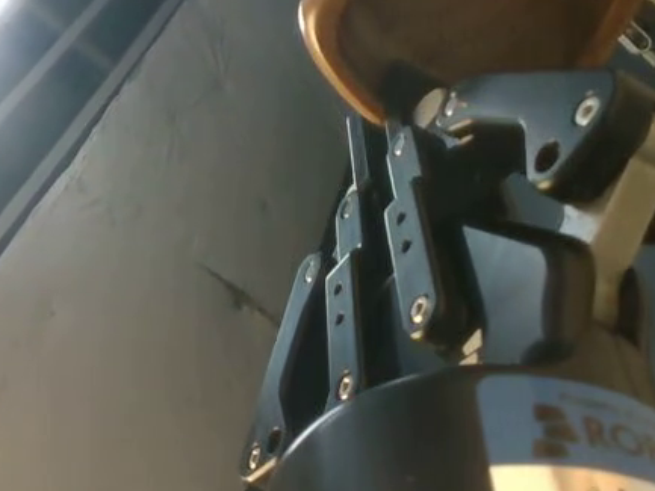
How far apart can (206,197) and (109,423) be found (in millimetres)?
837

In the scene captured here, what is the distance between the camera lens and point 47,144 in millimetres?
2278

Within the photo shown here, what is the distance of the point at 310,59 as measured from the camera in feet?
11.20

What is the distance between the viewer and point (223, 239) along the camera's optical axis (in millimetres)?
2570

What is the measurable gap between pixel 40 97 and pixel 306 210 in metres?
0.93

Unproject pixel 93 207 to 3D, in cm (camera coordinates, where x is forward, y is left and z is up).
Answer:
(228.0, 58.6, 9.5)

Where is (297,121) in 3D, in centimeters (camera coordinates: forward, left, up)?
(317.1, 10.5, 43.0)

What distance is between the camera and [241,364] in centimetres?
236.6

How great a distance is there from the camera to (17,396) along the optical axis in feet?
6.07

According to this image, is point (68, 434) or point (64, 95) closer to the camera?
point (68, 434)

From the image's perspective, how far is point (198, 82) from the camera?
9.462 feet

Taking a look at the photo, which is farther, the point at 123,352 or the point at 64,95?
the point at 64,95

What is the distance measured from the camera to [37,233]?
210.9cm

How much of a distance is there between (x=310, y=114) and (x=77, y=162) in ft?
3.68

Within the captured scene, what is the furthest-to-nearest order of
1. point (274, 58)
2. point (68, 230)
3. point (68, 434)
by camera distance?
point (274, 58) → point (68, 230) → point (68, 434)

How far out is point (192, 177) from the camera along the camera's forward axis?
103.14 inches

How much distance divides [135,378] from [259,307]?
0.52 m
